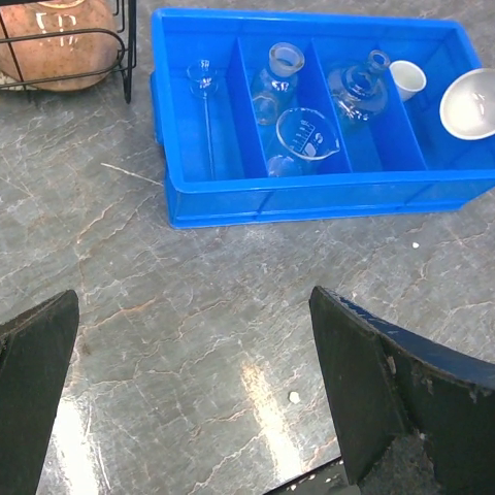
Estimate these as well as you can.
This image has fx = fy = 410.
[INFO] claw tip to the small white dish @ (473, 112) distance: 40.4 centimetres
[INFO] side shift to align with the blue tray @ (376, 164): right by 20.5 centimetres
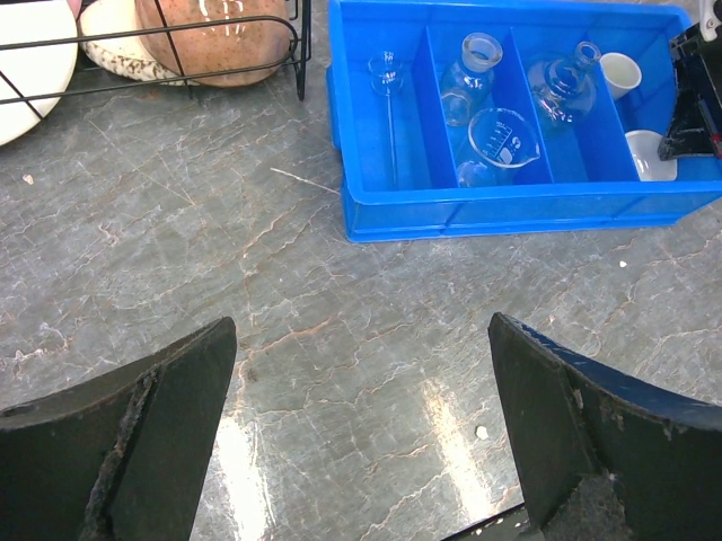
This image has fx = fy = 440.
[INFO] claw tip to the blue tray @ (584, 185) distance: 26.2 centimetres
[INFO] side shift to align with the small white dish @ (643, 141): right by 27.6 centimetres
